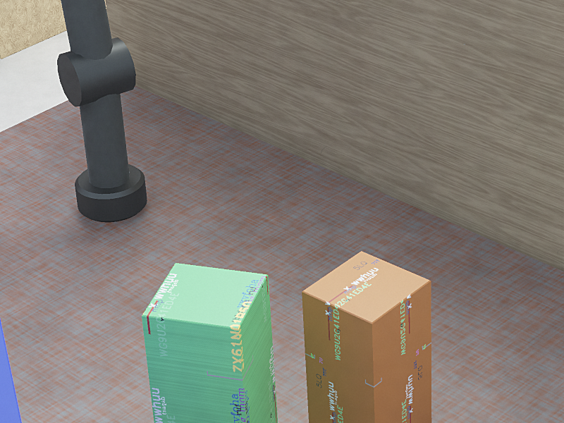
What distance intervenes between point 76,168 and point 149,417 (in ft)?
1.52

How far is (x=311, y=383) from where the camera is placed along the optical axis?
4.280 ft

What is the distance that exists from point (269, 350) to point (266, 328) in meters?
0.02

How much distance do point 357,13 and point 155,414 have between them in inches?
22.86

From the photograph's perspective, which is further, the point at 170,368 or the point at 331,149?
the point at 331,149

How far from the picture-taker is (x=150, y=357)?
124.0cm

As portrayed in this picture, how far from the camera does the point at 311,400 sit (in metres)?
1.31

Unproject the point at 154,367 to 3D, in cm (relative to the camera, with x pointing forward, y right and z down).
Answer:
(124.4, -9.7, 11.8)

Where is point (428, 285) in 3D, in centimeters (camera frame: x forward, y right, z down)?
(126.5, 11.2, 5.7)

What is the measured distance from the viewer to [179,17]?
1.91m

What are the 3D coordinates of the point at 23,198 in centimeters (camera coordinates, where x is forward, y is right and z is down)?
(179.6, -28.2, -1.4)

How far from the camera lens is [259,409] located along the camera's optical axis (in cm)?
127.8

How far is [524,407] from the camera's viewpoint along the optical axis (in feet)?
4.74

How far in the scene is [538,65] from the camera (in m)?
1.54

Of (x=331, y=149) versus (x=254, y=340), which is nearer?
(x=254, y=340)

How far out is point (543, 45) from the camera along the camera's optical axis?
152.9 centimetres

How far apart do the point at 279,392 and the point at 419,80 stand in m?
0.38

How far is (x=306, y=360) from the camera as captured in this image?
1296 millimetres

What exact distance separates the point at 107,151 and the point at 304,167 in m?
0.23

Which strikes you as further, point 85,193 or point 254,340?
point 85,193

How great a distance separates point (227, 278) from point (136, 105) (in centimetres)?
74.7
